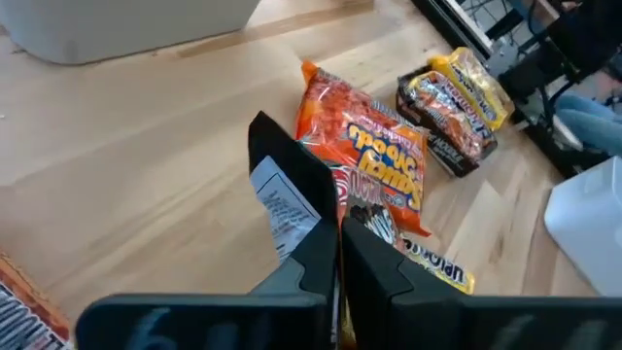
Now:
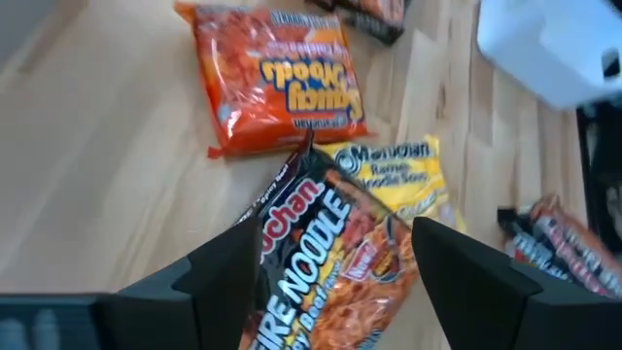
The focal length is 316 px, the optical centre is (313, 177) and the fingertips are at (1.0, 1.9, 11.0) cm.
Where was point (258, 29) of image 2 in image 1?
[357, 103]
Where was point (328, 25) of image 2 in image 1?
[413, 129]
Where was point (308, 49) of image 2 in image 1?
[391, 135]
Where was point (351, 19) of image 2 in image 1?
[431, 140]
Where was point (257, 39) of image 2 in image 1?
[354, 108]
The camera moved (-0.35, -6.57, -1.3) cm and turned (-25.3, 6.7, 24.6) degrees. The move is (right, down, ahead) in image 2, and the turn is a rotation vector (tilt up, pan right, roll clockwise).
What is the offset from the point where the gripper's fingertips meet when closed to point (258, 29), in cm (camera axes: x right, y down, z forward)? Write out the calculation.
In image 1: (357, 103)
Lens distortion: small
Corrected for the turn = (357, 103) rotated by (25.3, -6.7, -24.6) degrees = (248, -76)
Shift in y = -76 − 29 = -105 px
Pixels from centre = -76 − 177 = -253 px
Depth = (focal length × move down − pixels from centre × move ahead) / shift = (316 × (-6.57) − (-253) × (-1.3)) / (-105) = (-2076.12 − 328.9) / (-105) = -2405.02 / (-105) = 22.9 cm
Right of the camera = (x − centre x) × depth / focal length = (258 − 313) × 22.9 / 316 = -4.0 cm
Down from the camera = (y − centre y) × depth / focal length = (29 − 177) × 22.9 / 316 = -10.7 cm
Offset = (right, down, depth) − fingertips = (-4.0, -10.7, 22.9) − (1.0, 1.9, 11.0) = (-5.0, -12.6, 11.9) cm
Between the fingers? no
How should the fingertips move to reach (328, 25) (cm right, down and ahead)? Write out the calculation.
In image 1: (413, 129)
Lens distortion: small
Corrected for the turn = (413, 129) rotated by (25.3, -6.7, -24.6) degrees = (323, -67)
Shift in y = -67 − 25 = -92 px
Pixels from centre = -67 − 177 = -244 px
Depth = (focal length × move down − pixels from centre × move ahead) / shift = (316 × (-6.57) − (-244) × (-1.3)) / (-92) = (-2076.12 − 317.2) / (-92) = -2393.32 / (-92) = 26.0 cm
Right of the camera = (x − centre x) × depth / focal length = (328 − 313) × 26.0 / 316 = 1.2 cm
Down from the camera = (y − centre y) × depth / focal length = (25 − 177) × 26.0 / 316 = -12.5 cm
Offset = (right, down, depth) − fingertips = (1.2, -12.5, 26.0) − (1.0, 1.9, 11.0) = (0.2, -14.4, 15.0) cm
Between the fingers? no
